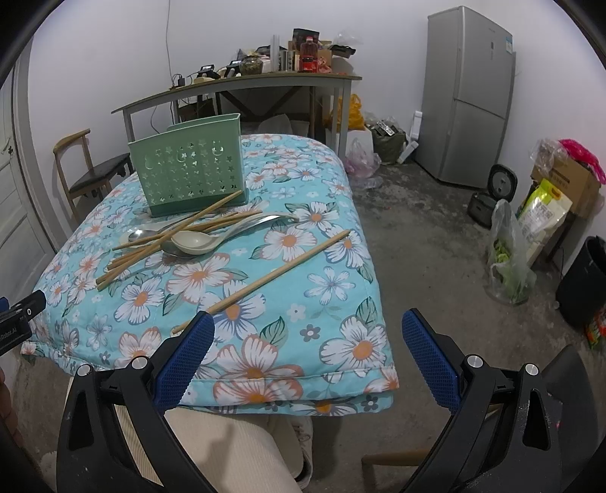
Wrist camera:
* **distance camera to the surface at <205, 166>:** 32.4 cm
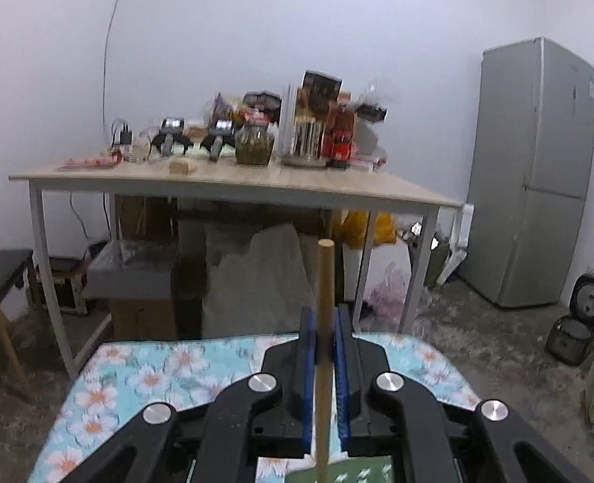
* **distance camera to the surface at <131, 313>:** 101.9 cm
